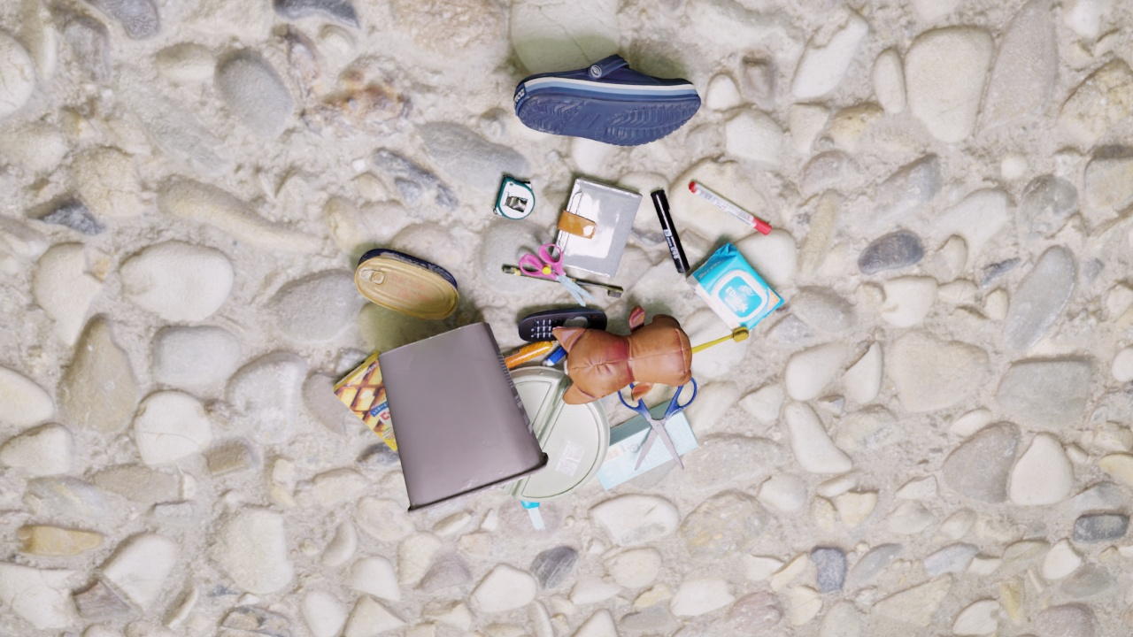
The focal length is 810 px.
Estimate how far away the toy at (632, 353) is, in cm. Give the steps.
Edges: (566, 372), (689, 338)
Actual span across the view ~ 18.9 cm
Span in the image = sqrt((689 - 566)**2 + (372 - 338)**2) = 128 px
Distance from the camera = focal length * actual span / span in the image = 810 * 18.9 / 128 = 119.6 cm
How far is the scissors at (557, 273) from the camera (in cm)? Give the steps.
Edges: (538, 247), (584, 306)
Actual span across the view ~ 10.8 cm
Span in the image = sqrt((584 - 538)**2 + (306 - 247)**2) = 75 px
Distance from the camera = focal length * actual span / span in the image = 810 * 10.8 / 75 = 116.6 cm
